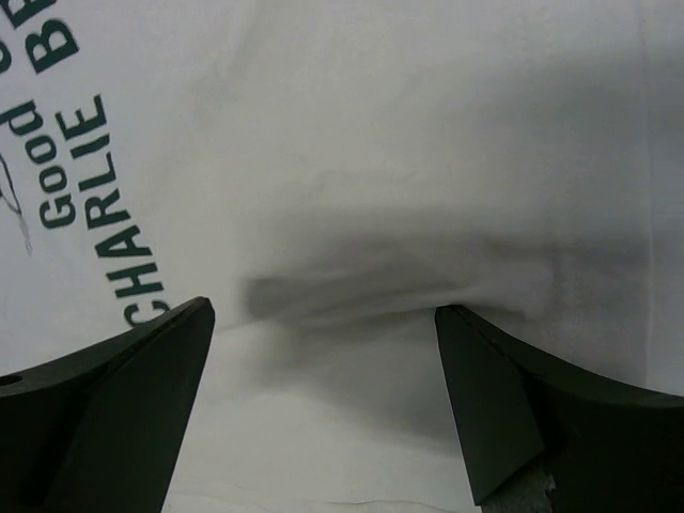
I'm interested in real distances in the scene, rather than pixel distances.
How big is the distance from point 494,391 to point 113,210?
17.2cm

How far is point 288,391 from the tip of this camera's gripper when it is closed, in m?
0.059

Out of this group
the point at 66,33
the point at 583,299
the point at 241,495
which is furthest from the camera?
the point at 241,495

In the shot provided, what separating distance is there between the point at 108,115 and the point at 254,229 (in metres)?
0.076

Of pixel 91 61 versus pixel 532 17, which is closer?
pixel 532 17

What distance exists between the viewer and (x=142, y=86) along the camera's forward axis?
0.156 meters

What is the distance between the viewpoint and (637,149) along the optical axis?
0.109 meters

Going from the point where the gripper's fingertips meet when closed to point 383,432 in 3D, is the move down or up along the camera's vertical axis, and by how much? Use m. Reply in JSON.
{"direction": "down", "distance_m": 0.056}

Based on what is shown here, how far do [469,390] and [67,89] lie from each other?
19.0 cm

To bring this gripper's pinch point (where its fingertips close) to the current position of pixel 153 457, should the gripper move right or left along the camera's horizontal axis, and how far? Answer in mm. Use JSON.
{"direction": "left", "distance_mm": 41}

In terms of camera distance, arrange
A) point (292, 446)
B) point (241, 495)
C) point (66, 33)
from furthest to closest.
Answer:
point (241, 495)
point (292, 446)
point (66, 33)

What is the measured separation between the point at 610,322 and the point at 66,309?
0.253m

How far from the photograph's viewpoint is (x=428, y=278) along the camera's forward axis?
144mm

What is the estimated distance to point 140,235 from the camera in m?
0.185

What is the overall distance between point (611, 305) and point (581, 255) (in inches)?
0.72

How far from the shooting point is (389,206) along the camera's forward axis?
140mm

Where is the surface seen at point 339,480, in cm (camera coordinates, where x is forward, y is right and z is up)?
(19.8, -0.1, -10.4)

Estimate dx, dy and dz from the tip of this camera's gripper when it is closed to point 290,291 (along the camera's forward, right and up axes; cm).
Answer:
(1.7, -1.4, 0.5)

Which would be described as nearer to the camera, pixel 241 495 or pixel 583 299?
pixel 583 299

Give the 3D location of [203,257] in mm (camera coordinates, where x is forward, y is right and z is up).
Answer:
(176, -58, 2)

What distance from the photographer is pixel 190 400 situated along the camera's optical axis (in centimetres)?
12.9

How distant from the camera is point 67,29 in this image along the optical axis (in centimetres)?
15.8

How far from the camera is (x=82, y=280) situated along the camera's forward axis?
212 mm

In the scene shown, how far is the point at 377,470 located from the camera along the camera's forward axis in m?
0.188

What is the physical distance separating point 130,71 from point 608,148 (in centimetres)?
16.2

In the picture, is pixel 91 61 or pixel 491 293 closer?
pixel 491 293

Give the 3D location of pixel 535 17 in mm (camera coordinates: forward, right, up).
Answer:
(106, 50, 63)
